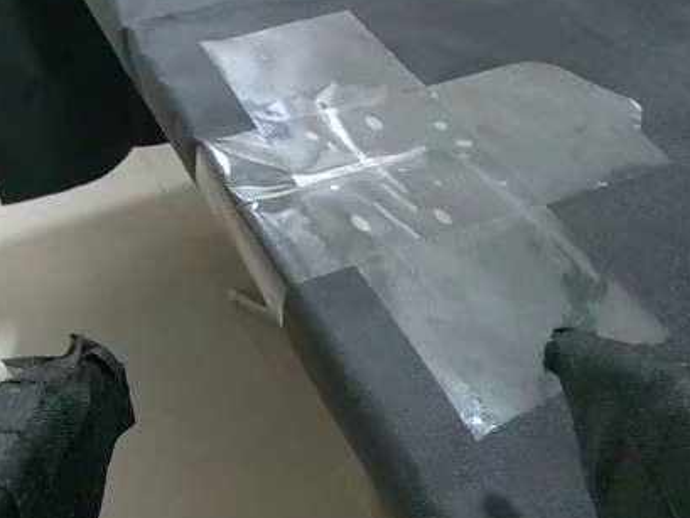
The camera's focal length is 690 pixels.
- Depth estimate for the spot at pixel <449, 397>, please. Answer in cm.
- Roughly 13.6 cm.
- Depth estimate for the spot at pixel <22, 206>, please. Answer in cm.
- Roughly 111.6 cm.
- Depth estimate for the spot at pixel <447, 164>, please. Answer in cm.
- Roughly 18.7 cm.
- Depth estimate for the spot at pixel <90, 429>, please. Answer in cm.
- Roughly 8.4 cm.
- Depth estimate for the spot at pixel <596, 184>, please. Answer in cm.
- Roughly 18.4 cm.
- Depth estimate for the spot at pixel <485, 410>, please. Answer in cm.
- Roughly 13.3 cm.
